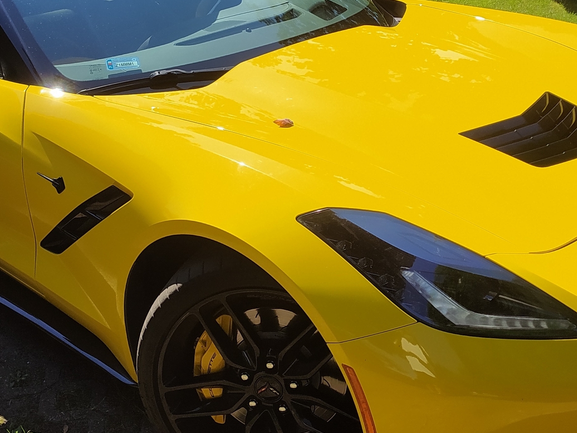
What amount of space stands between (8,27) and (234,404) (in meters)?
1.50

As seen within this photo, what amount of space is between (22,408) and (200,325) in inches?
36.8

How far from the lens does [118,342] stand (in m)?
2.60

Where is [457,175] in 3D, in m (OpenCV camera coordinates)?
(0.44, -0.11, 2.27)

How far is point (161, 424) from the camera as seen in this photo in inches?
98.4

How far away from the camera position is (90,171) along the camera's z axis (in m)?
2.50

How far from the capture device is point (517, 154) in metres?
2.44

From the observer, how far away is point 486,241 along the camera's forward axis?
205 centimetres

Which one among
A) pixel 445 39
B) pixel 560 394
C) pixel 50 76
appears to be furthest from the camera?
pixel 445 39

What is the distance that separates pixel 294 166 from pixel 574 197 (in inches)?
28.9

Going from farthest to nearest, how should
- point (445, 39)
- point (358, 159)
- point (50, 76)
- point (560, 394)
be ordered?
point (445, 39) → point (50, 76) → point (358, 159) → point (560, 394)

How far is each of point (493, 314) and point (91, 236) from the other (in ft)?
3.95

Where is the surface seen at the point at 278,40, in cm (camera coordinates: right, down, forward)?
(-3, -63, 306)

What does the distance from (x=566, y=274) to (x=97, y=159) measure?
1.31 metres

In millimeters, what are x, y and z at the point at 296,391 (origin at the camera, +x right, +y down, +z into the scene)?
(19, 447, 2265)

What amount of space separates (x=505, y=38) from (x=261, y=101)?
4.23 ft

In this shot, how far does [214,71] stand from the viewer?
9.18 feet

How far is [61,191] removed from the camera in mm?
2586

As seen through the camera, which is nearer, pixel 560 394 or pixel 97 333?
pixel 560 394

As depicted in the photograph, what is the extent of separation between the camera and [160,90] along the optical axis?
106 inches

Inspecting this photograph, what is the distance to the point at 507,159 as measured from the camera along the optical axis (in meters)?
2.38

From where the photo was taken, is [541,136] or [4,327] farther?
[4,327]
